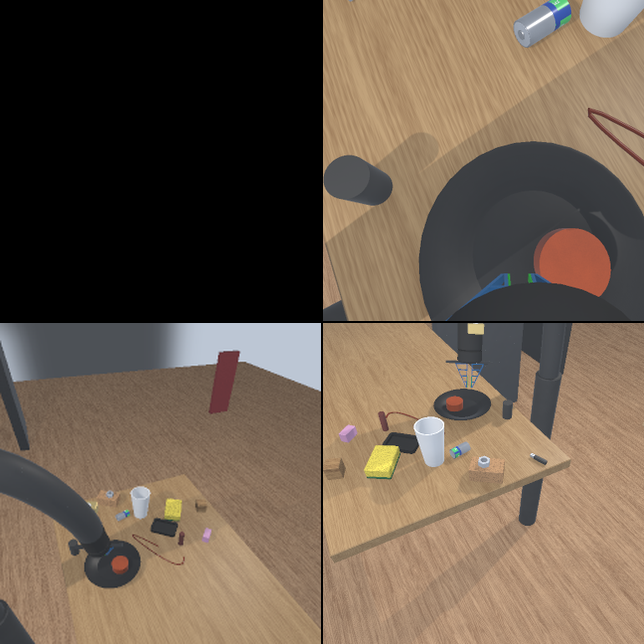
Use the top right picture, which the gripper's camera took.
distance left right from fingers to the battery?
right by 1.1 inches

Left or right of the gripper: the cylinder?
left

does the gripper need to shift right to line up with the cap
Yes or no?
yes

